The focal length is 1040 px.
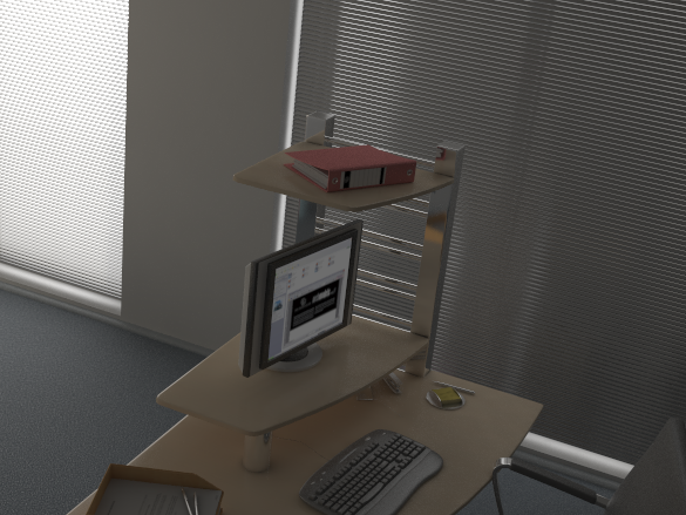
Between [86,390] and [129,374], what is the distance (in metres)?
0.23

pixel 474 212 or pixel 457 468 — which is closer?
pixel 457 468

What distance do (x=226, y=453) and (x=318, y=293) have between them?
1.83 feet

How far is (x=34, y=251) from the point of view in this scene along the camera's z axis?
5466 millimetres

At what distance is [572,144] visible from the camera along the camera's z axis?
409cm

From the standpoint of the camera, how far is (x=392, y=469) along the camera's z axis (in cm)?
307

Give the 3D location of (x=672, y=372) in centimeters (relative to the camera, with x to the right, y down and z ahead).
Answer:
(135, 47, 421)

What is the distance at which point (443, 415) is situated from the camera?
11.2 ft

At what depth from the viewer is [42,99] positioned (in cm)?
513

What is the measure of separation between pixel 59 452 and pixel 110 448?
0.20 meters

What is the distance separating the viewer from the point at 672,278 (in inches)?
161

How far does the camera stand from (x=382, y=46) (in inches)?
169

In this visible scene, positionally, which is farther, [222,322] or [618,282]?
[222,322]

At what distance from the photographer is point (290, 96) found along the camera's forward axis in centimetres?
455

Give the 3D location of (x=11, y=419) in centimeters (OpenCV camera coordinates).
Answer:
(-140, 68, 444)

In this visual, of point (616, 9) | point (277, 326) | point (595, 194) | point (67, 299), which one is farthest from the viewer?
point (67, 299)

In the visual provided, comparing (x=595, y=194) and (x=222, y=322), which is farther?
(x=222, y=322)

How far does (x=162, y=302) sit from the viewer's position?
5.14 m

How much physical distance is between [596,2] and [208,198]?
1.96 metres

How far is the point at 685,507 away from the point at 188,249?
297 cm

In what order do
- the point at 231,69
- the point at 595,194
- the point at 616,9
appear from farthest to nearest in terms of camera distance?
the point at 231,69
the point at 595,194
the point at 616,9

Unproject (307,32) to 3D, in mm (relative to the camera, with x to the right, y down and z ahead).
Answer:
(-149, -956, 4411)

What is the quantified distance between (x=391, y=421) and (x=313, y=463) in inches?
14.2
